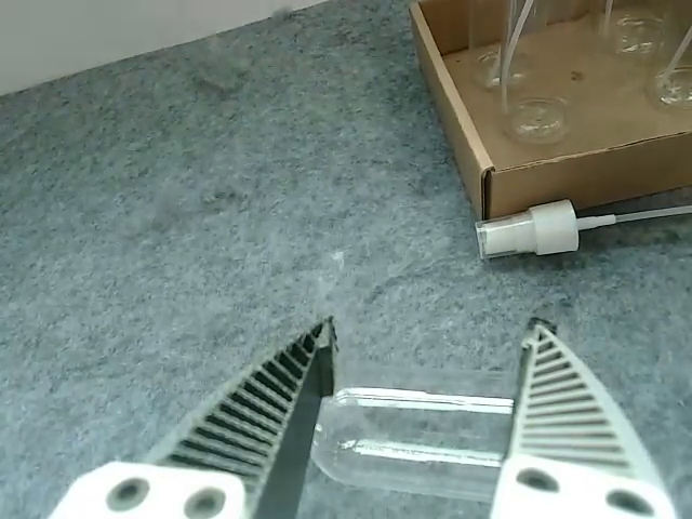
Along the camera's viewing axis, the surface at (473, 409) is 19.2 centimetres out.
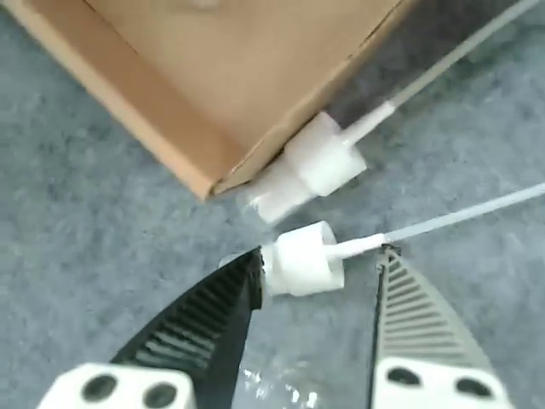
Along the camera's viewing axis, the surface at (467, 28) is 12.0 centimetres out.
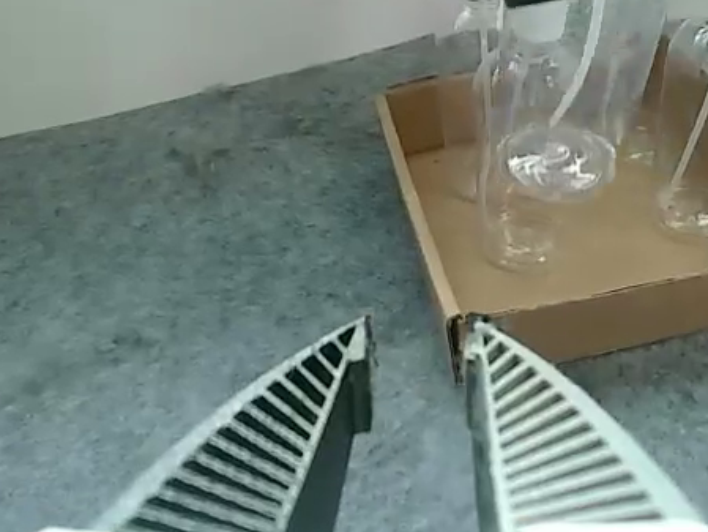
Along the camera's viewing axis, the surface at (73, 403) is 30.2 centimetres out.
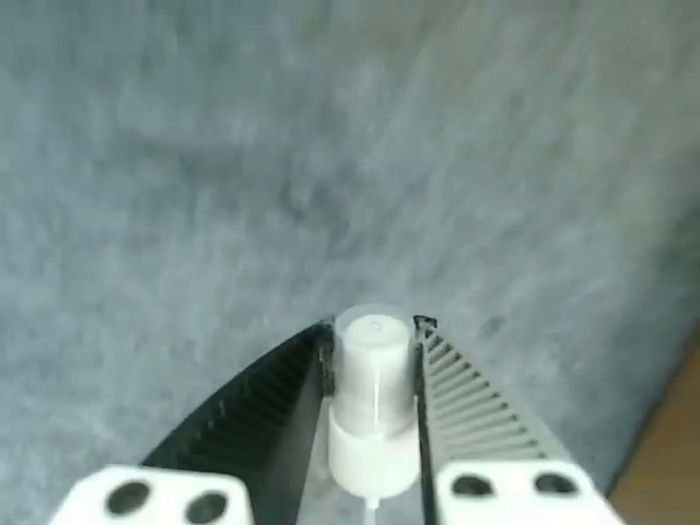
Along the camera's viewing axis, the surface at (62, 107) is 14.3 centimetres out.
